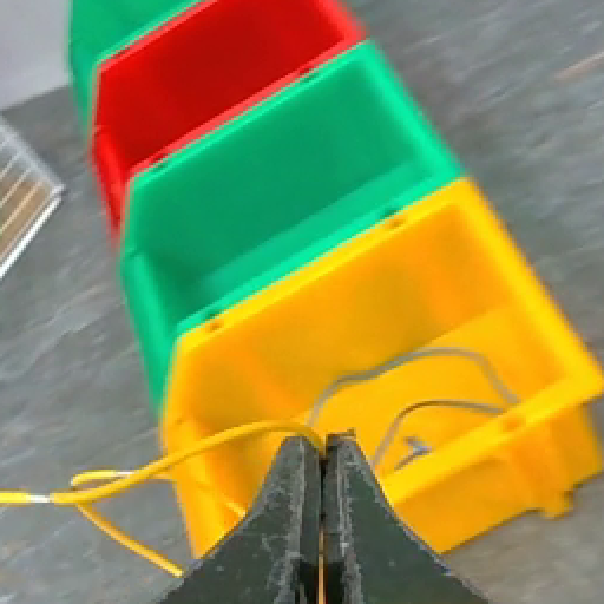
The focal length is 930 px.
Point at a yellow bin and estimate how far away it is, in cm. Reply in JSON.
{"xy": [418, 338], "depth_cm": 43.5}
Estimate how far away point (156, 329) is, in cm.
45.9
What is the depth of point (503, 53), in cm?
53.9
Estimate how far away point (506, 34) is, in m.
0.547
